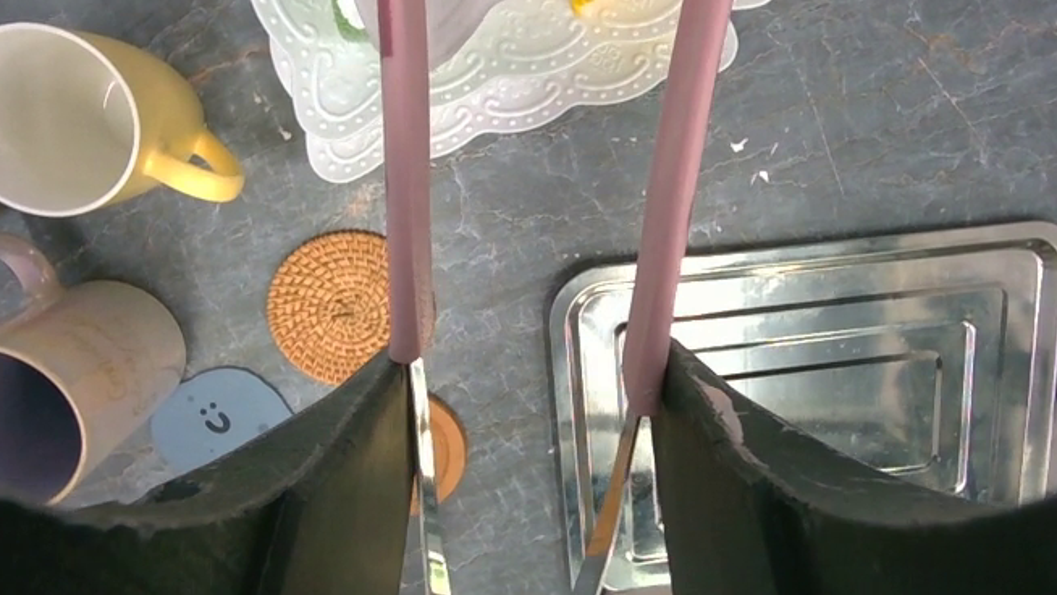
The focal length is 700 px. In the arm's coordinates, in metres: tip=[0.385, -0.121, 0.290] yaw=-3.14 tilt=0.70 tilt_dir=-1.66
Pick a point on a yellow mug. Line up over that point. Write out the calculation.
Yellow mug: at (68, 112)
Where the gripper would land: (505, 206)
Gap right in the image ≈ -0.220 m
Gap up in the image ≈ 0.056 m
Image right, in the arm's axes = (cos(yaw), sin(yaw)) = (cos(-3.14), sin(-3.14)) = (-1.000, -0.002)
Image up, in the arm's axes = (-sin(yaw), cos(yaw)) = (0.002, -1.000)
Move = gap right × image right + gap up × image up = -0.220 × (-1.000, -0.002) + 0.056 × (0.002, -1.000) = (0.220, -0.056) m
New position = tip + move = (0.385, -0.121) + (0.220, -0.056) = (0.605, -0.177) m
Distance to move = √(0.220² + (-0.056)²) = 0.227 m
Already lined up (within 0.02 m)? 0.227 ≥ 0.02, so no
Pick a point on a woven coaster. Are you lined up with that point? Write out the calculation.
Woven coaster: at (325, 295)
Where the gripper would land: (505, 206)
Gap right in the image ≈ -0.109 m
Gap up in the image ≈ -0.051 m
Image right, in the arm's axes = (cos(yaw), sin(yaw)) = (cos(-3.14), sin(-3.14)) = (-1.000, -0.002)
Image up, in the arm's axes = (-sin(yaw), cos(yaw)) = (0.002, -1.000)
Move = gap right × image right + gap up × image up = -0.109 × (-1.000, -0.002) + (-0.051) × (0.002, -1.000) = (0.109, 0.051) m
New position = tip + move = (0.385, -0.121) + (0.109, 0.051) = (0.494, -0.070) m
Distance to move = √(0.109² + 0.051²) = 0.120 m
Lined up (within 0.02 m)? 0.120 ≥ 0.02, so no
